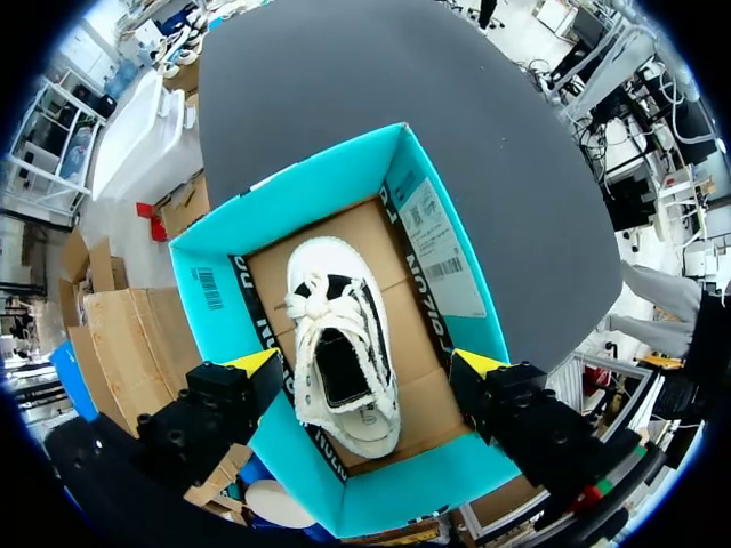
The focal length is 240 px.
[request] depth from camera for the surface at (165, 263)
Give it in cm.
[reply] about 103.3 centimeters
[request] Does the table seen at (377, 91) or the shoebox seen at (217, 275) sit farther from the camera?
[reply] the table
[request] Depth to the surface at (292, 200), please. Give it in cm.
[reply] about 20.4 centimeters
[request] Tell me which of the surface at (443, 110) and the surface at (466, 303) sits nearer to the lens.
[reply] the surface at (466, 303)
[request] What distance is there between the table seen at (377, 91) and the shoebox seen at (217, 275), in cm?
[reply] about 35.3 centimeters
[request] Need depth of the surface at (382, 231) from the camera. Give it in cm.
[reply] about 29.6 centimeters
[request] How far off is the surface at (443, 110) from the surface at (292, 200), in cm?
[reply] about 29.2 centimeters
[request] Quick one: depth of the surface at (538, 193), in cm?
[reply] about 30.9 centimeters
